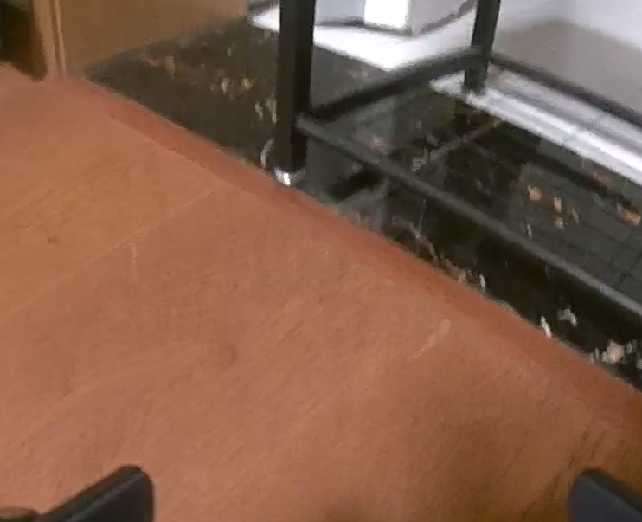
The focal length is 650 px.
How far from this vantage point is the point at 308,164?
0.56 m

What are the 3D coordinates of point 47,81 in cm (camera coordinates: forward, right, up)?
(71.4, -33.6, 22.4)

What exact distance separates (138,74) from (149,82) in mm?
37

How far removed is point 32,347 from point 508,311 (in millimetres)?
323

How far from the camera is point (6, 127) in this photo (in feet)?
2.04

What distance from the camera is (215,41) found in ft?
2.69

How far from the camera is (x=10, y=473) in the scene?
1.022 feet

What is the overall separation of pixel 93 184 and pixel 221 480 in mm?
317

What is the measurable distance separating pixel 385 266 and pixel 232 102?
303 millimetres

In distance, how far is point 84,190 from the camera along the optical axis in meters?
0.53

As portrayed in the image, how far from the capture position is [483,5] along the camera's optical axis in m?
0.66

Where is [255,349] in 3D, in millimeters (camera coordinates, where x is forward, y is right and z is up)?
(394, -41, -54)

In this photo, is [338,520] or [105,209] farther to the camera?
[105,209]

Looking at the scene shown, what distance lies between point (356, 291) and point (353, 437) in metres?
0.12

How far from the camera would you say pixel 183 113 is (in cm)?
64.5

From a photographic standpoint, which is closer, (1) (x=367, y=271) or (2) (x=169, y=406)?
(2) (x=169, y=406)

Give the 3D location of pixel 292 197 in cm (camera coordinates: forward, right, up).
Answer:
(52.5, -2.4, 5.2)

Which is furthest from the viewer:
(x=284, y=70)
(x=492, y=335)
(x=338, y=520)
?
(x=284, y=70)

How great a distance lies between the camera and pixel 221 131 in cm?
61.6

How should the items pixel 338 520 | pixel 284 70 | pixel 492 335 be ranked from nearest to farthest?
1. pixel 338 520
2. pixel 492 335
3. pixel 284 70

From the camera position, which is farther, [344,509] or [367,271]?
[367,271]

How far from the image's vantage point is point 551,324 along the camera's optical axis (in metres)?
0.42

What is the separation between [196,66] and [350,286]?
43.4cm
